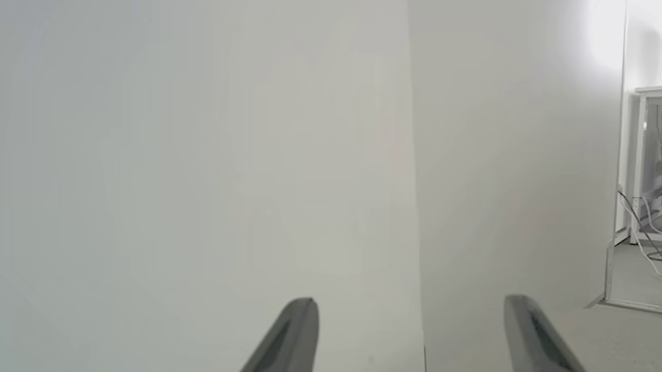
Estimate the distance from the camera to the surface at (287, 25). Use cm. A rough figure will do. 46
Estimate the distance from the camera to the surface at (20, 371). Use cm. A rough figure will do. 33
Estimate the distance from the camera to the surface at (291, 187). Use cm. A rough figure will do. 47
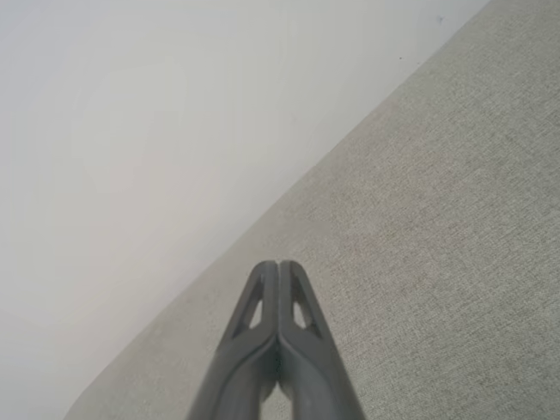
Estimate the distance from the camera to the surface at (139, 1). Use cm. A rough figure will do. 53
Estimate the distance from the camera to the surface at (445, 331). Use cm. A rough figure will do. 20
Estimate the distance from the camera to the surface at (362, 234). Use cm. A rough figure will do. 30
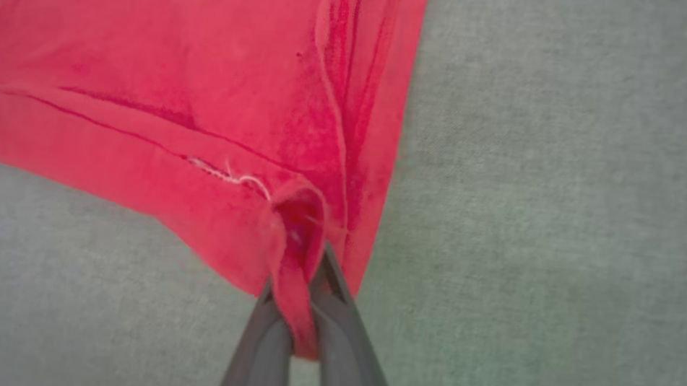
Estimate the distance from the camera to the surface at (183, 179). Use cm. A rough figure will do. 16
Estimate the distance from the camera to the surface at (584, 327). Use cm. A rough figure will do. 14
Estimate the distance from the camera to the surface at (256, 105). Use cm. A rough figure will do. 16
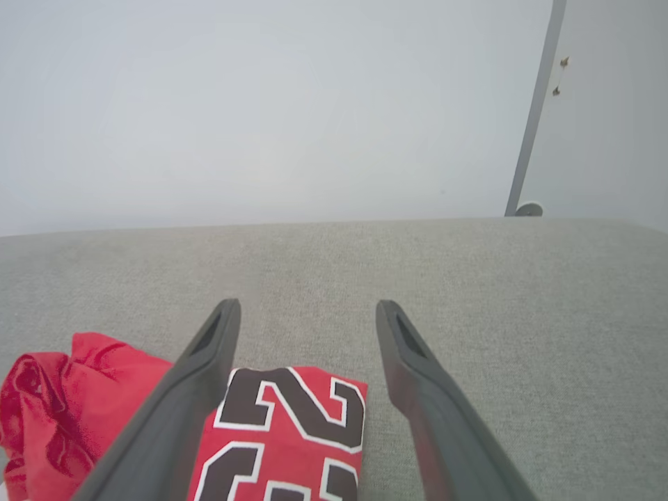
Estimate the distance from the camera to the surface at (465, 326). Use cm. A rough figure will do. 26
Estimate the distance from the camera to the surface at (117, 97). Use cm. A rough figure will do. 54
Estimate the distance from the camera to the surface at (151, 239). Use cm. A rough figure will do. 45
